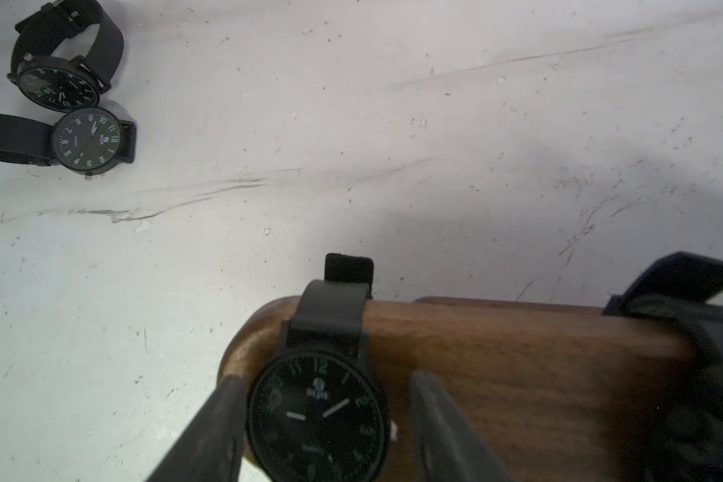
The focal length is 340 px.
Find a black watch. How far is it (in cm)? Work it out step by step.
Position in the image: (60, 84)
Edge pixels: (16, 41), (118, 64)
Span in the image = √((118 − 16)² + (64 − 41)²) = 105 px
Real span ≈ 6.3 cm
Distance from the camera = focal length × real span / span in the image = 340 × 6.3 / 105 = 20.4 cm
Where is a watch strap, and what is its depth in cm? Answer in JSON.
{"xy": [9, 138], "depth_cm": 19.4}
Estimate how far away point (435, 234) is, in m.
0.191
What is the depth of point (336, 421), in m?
0.091
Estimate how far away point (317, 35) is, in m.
0.224
